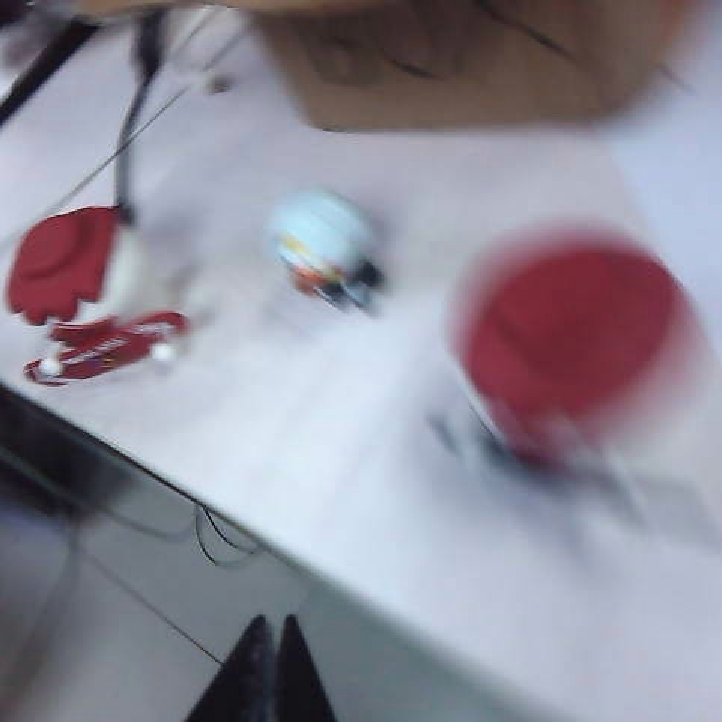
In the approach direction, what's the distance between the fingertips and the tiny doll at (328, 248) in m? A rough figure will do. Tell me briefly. Close to 0.20 m.
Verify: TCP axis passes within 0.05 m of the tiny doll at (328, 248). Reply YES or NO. YES.
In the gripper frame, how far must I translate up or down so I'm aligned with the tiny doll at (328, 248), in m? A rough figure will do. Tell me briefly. It's 0.03 m down in the gripper's frame.
